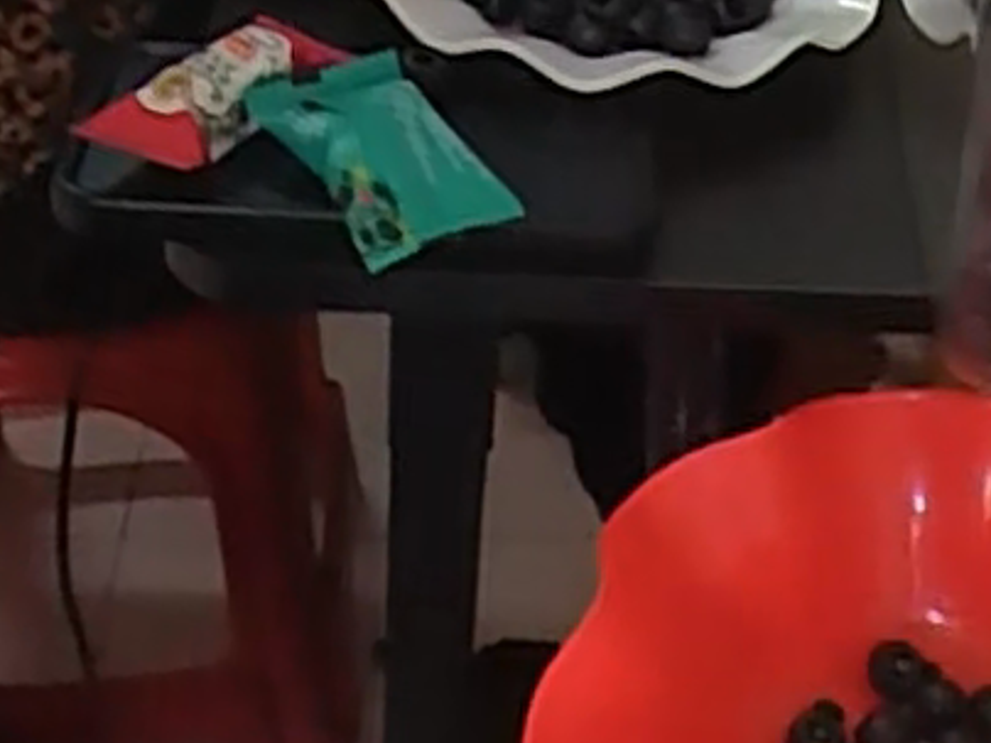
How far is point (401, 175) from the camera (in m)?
0.430
